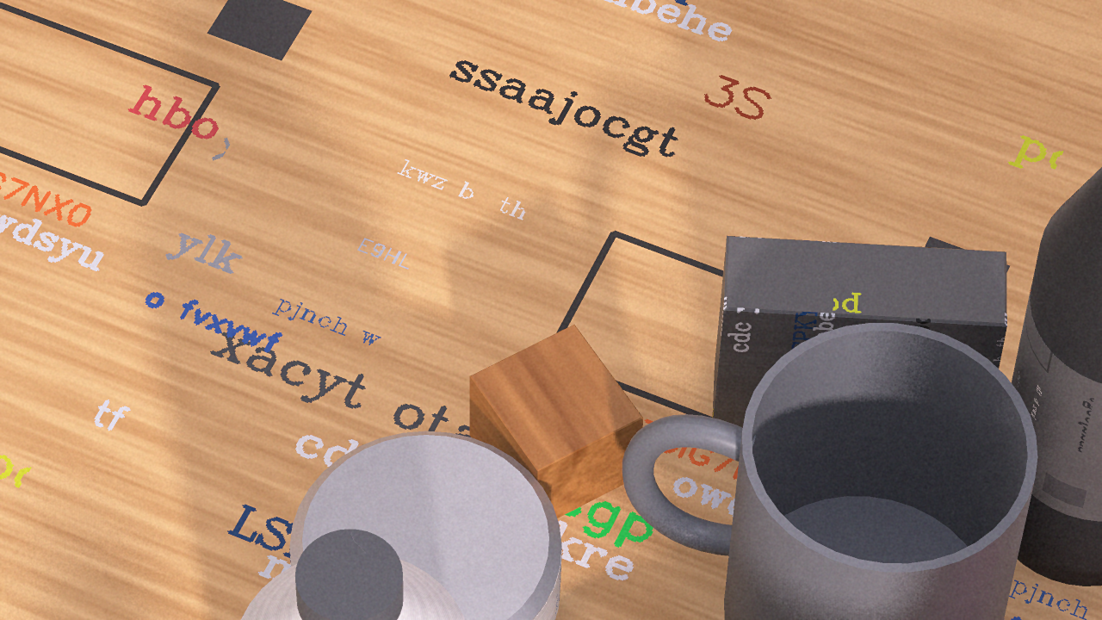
Query: how far between the mug at (861,481) and the block at (556,418)
[feet] Number only.
Result: 0.3
Query: Estimate how far from the lens the block at (556,418) is. [feet] Number only.
Result: 4.2
Query: Give me the range from the camera to the mug at (861,481). [feet] Number only.
Result: 4.3
Query: I wonder if pixel (885,565) is further away from the camera than pixel (812,225).
Result: No
